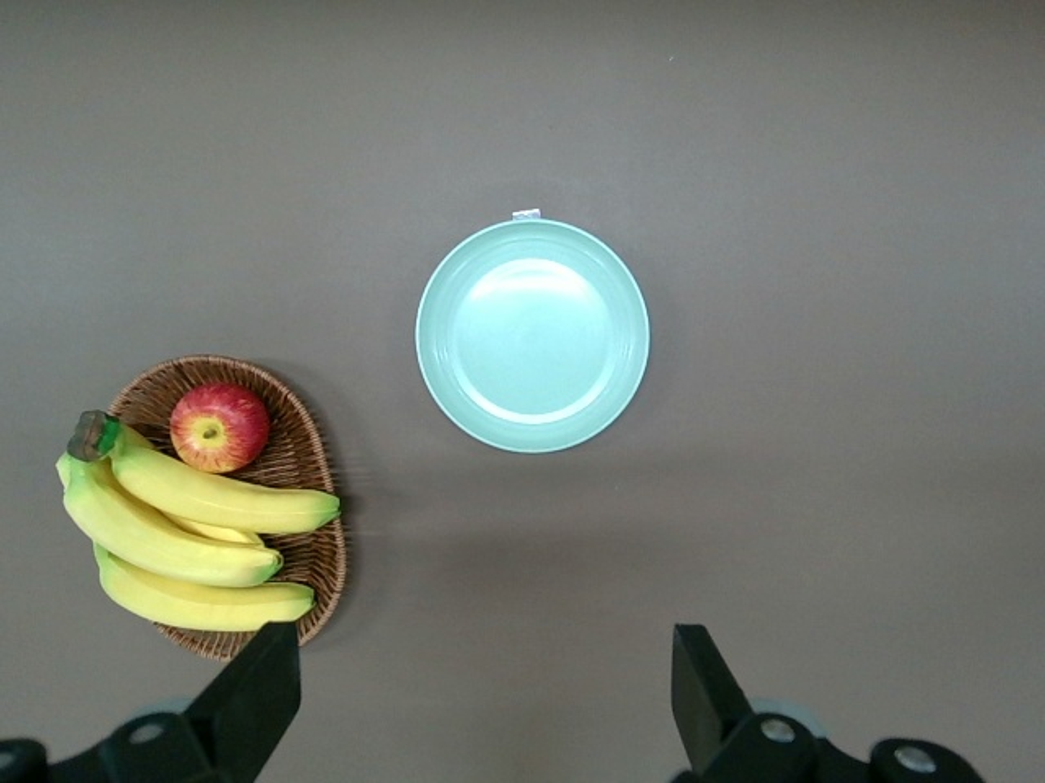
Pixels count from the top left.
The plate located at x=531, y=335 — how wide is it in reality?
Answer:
19.7 centimetres
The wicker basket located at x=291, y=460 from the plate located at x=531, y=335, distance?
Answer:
24.0 centimetres
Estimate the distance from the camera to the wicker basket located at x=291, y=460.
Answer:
56.0 centimetres
